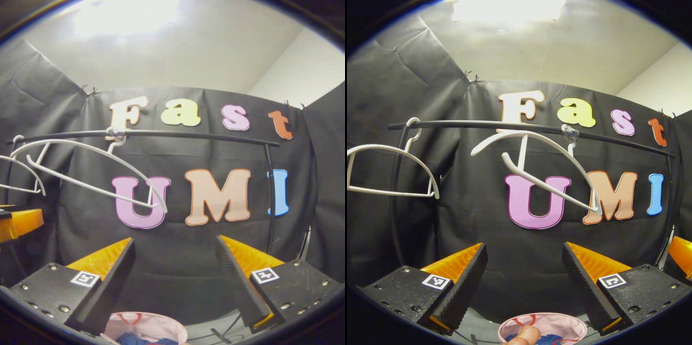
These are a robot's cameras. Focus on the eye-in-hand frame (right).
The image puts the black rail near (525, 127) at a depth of 29.4 centimeters.
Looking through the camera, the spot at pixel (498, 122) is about 29.0 centimeters away.
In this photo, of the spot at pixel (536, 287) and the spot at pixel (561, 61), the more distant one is the spot at pixel (561, 61).
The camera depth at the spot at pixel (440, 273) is 7.4 centimeters.
